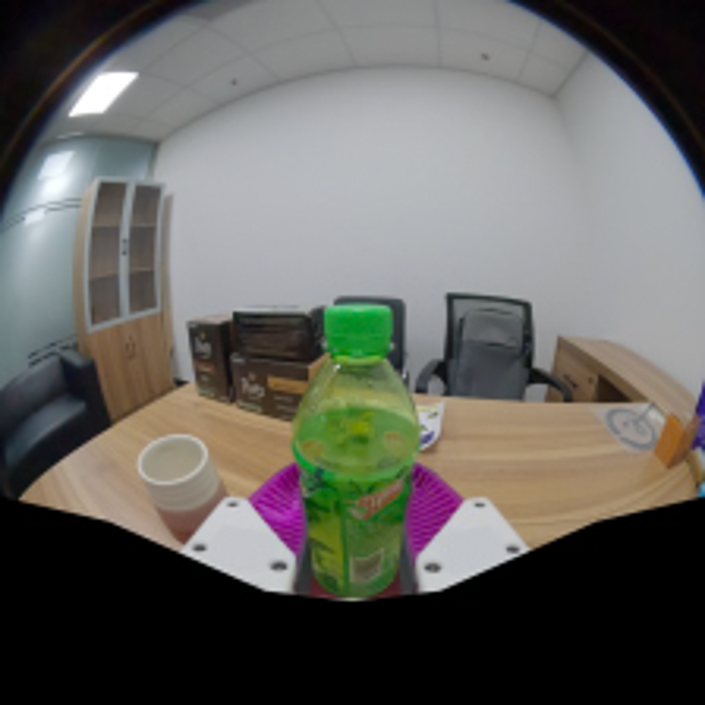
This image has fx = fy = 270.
Query: What is the depth value of the surface at 350,542 (centimetres)? Digits only.
Result: 9.7
Query: Locate a wooden table and estimate the distance from the camera (centimetres). Answer N/A if you can't see it.
Result: 536,461, 29.1 centimeters
Query: Along the viewing direction, how far away is the surface at 379,492 (centimetres)? Digits only.
Result: 9.1
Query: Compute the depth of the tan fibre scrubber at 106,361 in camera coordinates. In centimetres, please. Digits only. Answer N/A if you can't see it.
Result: N/A
